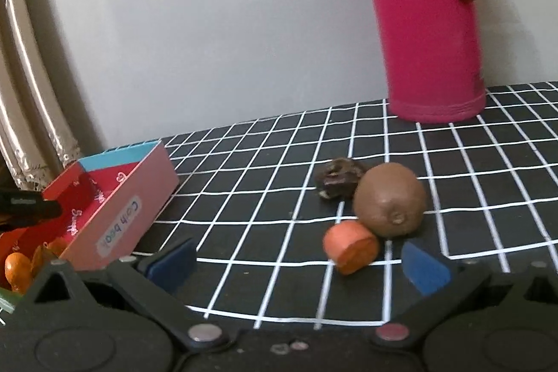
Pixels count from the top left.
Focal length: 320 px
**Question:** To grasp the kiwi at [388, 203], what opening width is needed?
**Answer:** Looks like 5.0cm.

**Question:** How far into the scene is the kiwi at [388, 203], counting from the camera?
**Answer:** 19.5cm.

